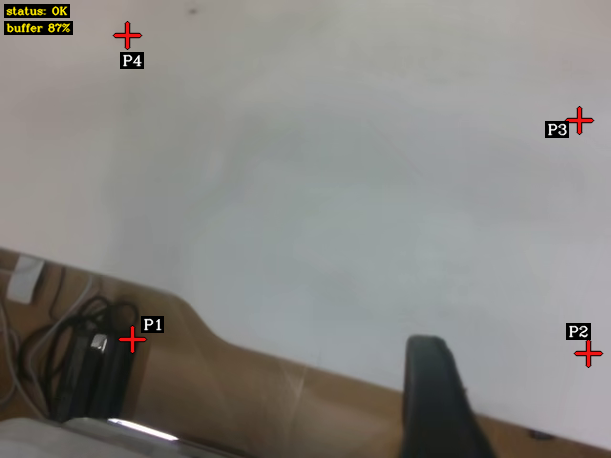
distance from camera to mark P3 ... 452 mm
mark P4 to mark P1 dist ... 1110 mm
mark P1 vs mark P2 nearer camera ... mark P2
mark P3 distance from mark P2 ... 178 mm
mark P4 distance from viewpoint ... 520 mm
